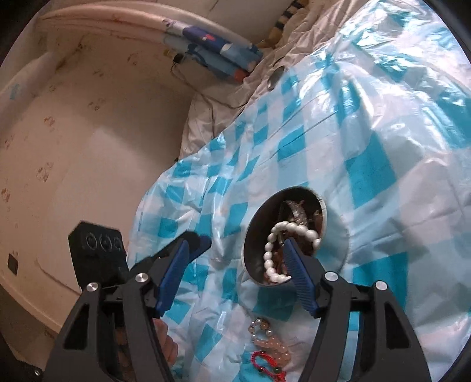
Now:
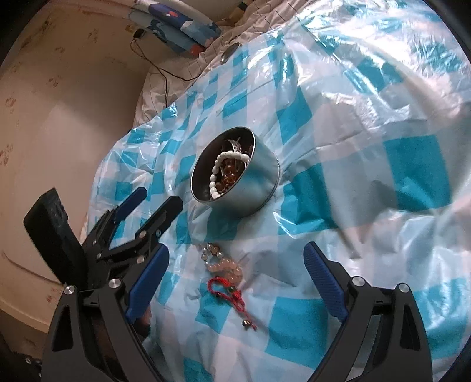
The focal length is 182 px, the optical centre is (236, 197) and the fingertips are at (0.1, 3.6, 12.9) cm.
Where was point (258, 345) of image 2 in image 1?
out of view
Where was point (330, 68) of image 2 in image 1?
[406, 103]
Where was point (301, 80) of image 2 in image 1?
[374, 122]
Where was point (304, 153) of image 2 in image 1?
[385, 234]
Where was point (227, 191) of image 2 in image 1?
[288, 279]
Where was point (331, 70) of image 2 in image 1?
[408, 107]
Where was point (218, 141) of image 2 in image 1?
[275, 200]
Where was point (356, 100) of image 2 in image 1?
[450, 159]
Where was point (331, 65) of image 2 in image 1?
[406, 100]
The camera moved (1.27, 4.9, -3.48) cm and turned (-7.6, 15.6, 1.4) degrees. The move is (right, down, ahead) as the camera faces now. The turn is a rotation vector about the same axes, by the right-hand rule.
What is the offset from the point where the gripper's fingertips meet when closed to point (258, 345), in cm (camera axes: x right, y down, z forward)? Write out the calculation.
Same point in image 1: out of view, so can't triangulate
Depth by eye: about 12.2 cm
Right of the camera: about 2.0 cm
Down from the camera: about 13.3 cm
Offset = (right, down, depth) - fingertips = (2.0, 13.3, 12.2) - (0.1, 3.6, 12.9) = (1.9, 9.7, -0.7) cm
Between the fingers? no
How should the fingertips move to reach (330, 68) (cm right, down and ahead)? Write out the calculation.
Same point in image 1: (406, 103)
Lens distortion: too large to triangulate
Depth by eye: about 15.2 cm
Right of the camera: about 11.2 cm
Down from the camera: about -15.3 cm
Offset = (right, down, depth) - fingertips = (11.2, -15.3, 15.2) - (0.1, 3.6, 12.9) = (11.1, -18.9, 2.3) cm
Between the fingers? no
